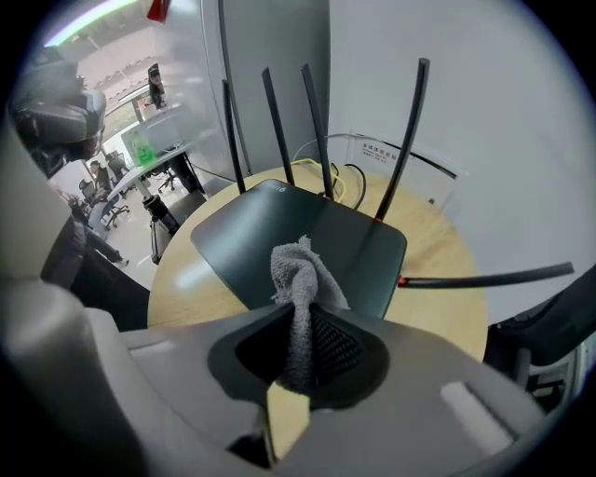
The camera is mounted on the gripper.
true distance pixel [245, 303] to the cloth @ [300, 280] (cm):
5.4
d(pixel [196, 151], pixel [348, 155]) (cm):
60.4
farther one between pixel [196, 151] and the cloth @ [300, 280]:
pixel [196, 151]
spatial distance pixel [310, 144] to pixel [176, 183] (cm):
304.2
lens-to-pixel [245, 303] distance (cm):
11.3
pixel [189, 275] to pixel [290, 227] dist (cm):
16.7
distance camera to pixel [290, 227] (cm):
16.5
